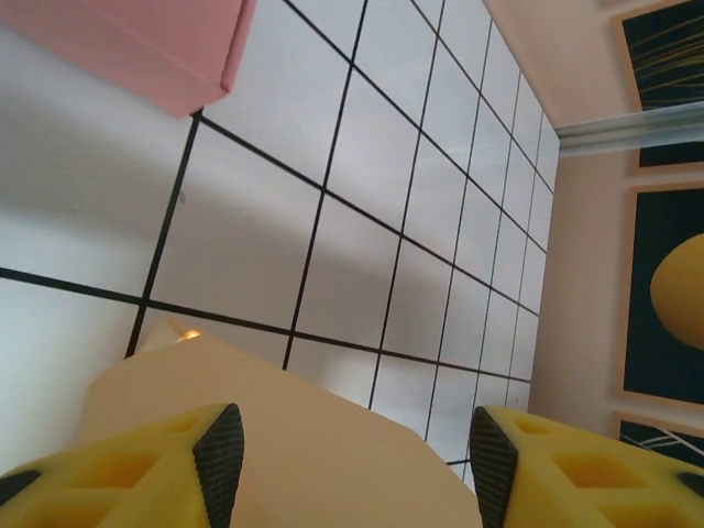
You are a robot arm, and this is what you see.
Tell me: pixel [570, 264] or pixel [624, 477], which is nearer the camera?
Pixel [624, 477].
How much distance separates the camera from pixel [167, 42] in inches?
7 inches.
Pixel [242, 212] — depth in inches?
10 inches.
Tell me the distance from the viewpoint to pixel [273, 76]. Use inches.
10 inches.
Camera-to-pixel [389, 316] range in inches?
14 inches.
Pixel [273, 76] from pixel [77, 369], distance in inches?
8 inches.
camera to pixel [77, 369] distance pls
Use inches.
7 inches.
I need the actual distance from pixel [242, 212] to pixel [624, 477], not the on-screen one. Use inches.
9 inches.
